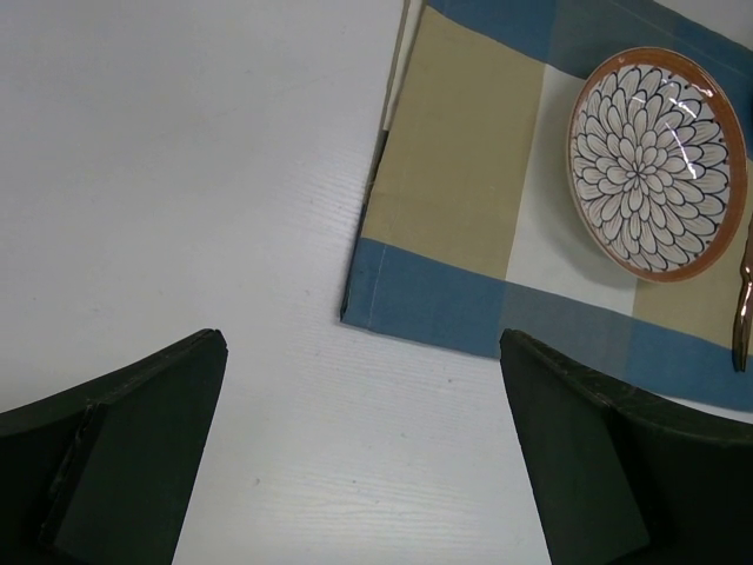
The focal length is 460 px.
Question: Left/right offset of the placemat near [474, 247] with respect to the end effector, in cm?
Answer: right 8.4 centimeters

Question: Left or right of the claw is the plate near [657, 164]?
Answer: right

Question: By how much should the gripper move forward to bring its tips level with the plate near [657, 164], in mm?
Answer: 281 millimeters

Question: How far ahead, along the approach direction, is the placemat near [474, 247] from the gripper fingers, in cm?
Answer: 18.1 centimeters

